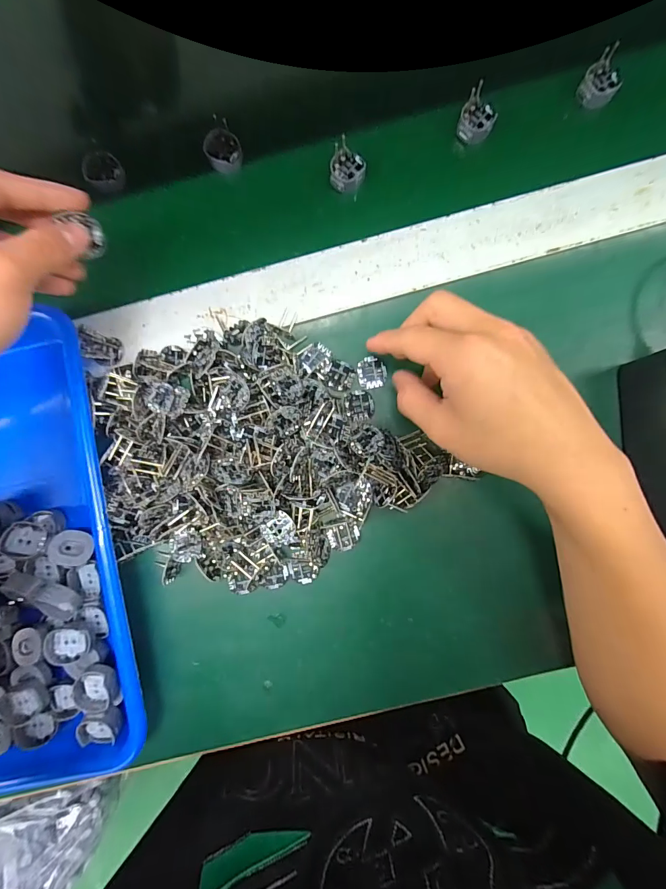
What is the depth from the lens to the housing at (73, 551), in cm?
28.0
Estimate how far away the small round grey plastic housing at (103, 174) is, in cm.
31.7
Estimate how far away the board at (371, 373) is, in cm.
29.6
